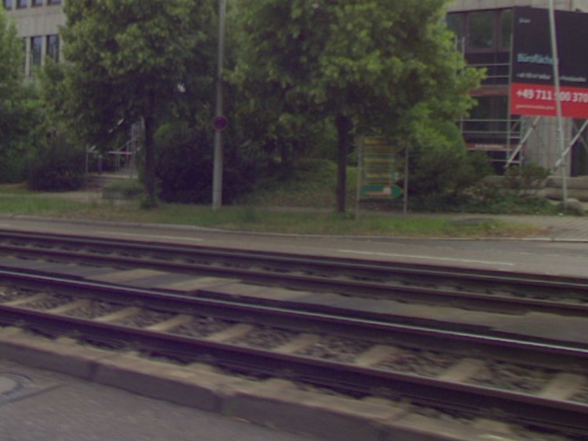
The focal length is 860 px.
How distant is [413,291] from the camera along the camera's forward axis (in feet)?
29.9

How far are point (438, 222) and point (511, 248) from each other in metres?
3.16

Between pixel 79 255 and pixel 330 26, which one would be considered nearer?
pixel 79 255

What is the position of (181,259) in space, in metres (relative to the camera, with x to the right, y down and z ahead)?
(-1.64, 0.56, 12.59)

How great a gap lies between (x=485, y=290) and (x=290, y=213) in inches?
541

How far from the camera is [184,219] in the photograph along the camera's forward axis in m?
23.4

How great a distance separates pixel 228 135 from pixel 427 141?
599 cm

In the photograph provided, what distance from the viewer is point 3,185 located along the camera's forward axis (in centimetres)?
3698

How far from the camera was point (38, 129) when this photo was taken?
30.7 m

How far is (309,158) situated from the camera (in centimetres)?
3433

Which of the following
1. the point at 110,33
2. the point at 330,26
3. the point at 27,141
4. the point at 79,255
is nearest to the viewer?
the point at 79,255

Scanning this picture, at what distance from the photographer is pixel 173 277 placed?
994 cm

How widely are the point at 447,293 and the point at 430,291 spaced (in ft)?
5.08

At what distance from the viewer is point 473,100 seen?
21894 mm

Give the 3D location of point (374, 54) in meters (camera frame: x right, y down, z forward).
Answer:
(1.79, -3.71, 20.19)

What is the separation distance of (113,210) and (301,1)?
964cm

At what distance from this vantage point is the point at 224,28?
24356 millimetres

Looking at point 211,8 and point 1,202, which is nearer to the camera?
point 211,8

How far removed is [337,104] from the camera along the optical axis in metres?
21.0

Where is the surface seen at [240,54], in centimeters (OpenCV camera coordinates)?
(-156, -468, 2499)

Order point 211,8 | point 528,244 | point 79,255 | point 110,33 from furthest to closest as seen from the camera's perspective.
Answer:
point 211,8
point 110,33
point 528,244
point 79,255

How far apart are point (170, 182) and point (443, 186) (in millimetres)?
9252

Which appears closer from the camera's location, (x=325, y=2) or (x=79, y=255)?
(x=79, y=255)
